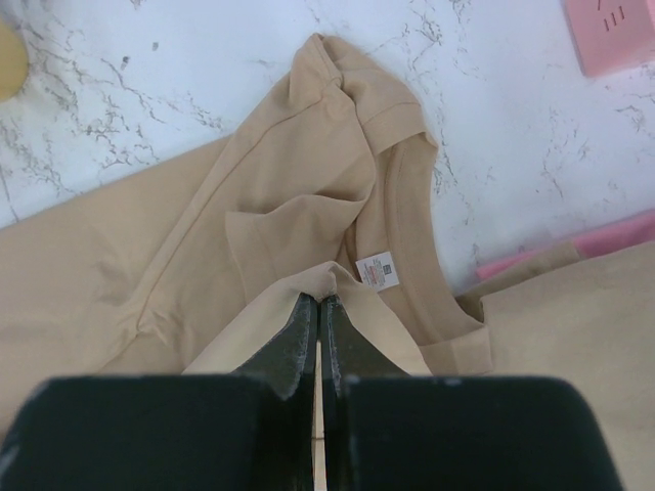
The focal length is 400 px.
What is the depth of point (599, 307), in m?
0.224
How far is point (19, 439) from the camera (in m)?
0.031
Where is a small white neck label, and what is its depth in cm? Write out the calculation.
Position in the image: (376, 270)
Opposite edges: (372, 256), (383, 290)
Size in the image = √((383 - 372)² + (290 - 256)²) = 36 px
Actual size ≈ 2.5 cm
Depth = focal length × actual size / size in the image = 400 × 2.5 / 36 = 27.8 cm
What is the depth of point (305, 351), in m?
0.091
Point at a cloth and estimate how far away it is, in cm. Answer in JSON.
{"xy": [636, 230], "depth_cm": 26.1}
